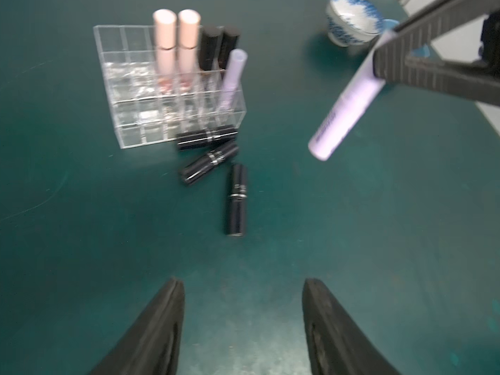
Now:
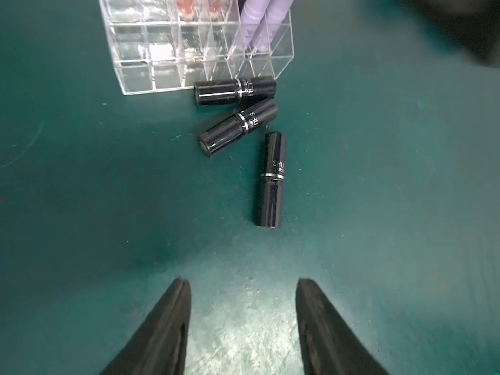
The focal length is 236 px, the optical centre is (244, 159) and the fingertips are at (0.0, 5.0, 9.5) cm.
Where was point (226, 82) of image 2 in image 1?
[198, 132]
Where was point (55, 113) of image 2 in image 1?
[75, 165]
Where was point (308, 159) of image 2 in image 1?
[268, 183]
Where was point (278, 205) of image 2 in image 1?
[242, 217]
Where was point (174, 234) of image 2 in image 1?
[163, 247]
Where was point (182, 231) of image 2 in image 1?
[170, 244]
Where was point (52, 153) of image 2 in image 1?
[73, 193]
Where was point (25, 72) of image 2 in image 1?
[53, 139]
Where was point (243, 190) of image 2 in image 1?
[216, 210]
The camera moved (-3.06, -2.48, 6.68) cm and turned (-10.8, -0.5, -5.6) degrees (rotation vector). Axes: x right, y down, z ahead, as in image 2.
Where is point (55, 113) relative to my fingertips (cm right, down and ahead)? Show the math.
Match in image 1: (75, 165)
Lens distortion: small
With the camera's turn undone = (75, 165) rotated by (10.8, 0.5, 5.6) degrees = (77, 104)
Parallax in x = 77 - 55 = 22 px
Pixels from centre = 77 - 244 = -167 px
Depth = (focal length * move right - pixels from centre * move ahead) / parallax = (236 * (-3.06) - (-167) * 6.68) / 22 = (-722.16 - (-1115.56)) / 22 = 393.4 / 22 = 17.9 cm
Right of the camera ~ -14.3 cm
Down from the camera ~ -3.3 cm
From the fingertips = (right, down, depth) - fingertips = (-14.3, -3.3, 17.9) - (0.0, 5.0, 9.5) = (-14.3, -8.3, 8.4) cm
Between the fingers? no
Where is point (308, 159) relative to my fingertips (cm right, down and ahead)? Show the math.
Match in image 1: (268, 183)
Lens distortion: small
With the camera's turn undone = (268, 183) rotated by (10.8, 0.5, 5.6) degrees = (270, 141)
Parallax in x = 270 - 308 = -38 px
Pixels from centre = 270 - 244 = 26 px
Depth = (focal length * move right - pixels from centre * move ahead) / parallax = (236 * (-3.06) - 26 * 6.68) / (-38) = (-722.16 - 173.68) / (-38) = -895.84 / (-38) = 23.6 cm
Right of the camera = (x - centre x) * depth / focal length = (308 - 244) * 23.6 / 236 = 6.4 cm
Down from the camera = (y - centre y) * depth / focal length = (159 - 159) * 23.6 / 236 = 0.0 cm
From the fingertips = (right, down, depth) - fingertips = (6.4, 0.0, 23.6) - (0.0, 5.0, 9.5) = (6.4, -5.0, 14.1) cm
Between the fingers? no
